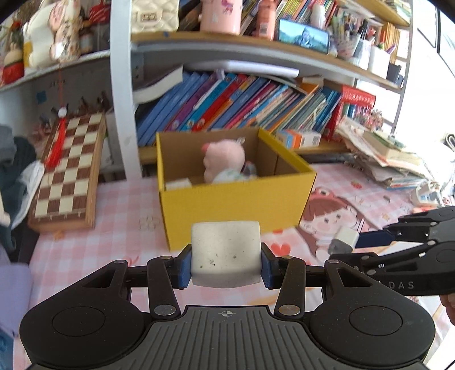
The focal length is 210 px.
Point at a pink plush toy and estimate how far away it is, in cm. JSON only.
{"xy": [225, 154], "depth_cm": 38.9}
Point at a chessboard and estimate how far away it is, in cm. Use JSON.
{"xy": [64, 201], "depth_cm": 29.9}
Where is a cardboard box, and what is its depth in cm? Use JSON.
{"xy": [273, 199], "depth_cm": 31.3}
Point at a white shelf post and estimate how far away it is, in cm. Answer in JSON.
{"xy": [121, 45], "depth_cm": 28.8}
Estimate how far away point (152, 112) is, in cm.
47.7
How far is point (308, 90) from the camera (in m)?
0.547
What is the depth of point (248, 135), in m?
0.469
